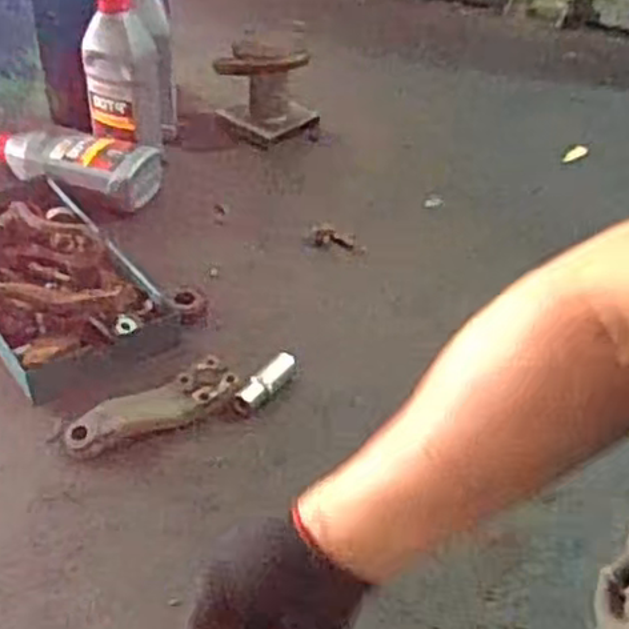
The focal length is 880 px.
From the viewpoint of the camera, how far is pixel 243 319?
0.996m

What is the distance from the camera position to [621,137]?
134.5 cm

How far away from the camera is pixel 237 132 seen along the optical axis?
1.351m

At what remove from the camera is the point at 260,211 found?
1.197m

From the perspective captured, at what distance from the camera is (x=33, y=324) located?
94.2 cm

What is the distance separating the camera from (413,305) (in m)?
1.046

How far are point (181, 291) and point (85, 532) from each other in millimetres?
343

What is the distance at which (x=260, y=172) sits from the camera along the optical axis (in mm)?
1286

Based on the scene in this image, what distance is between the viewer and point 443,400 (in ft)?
1.542

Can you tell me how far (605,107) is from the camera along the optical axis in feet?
4.586

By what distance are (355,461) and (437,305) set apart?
0.552 m

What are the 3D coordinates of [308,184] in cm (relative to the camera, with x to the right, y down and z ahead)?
(-1.4, -18.0, 125.5)

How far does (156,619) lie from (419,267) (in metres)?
0.572

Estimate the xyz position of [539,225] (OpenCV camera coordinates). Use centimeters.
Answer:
(27.4, -10.8, 115.4)

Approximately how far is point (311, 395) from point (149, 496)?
19.5 cm

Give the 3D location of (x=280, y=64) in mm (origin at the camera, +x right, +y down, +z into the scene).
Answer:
(-55, -359, 1297)
